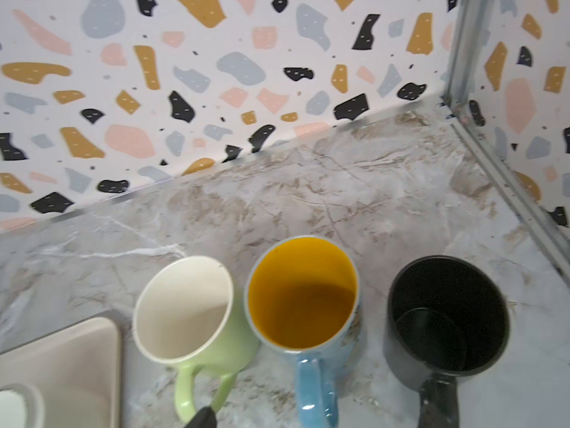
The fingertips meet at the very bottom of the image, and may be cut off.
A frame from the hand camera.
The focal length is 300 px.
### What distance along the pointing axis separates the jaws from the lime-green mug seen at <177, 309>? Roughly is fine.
15cm

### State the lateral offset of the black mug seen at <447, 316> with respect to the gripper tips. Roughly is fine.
right: 12cm

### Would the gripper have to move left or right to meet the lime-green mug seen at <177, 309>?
left

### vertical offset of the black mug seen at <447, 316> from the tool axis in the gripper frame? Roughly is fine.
down: 9cm

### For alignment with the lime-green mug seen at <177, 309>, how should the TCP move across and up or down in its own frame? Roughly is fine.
left: 13cm and down: 8cm

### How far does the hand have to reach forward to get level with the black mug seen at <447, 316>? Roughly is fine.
17cm

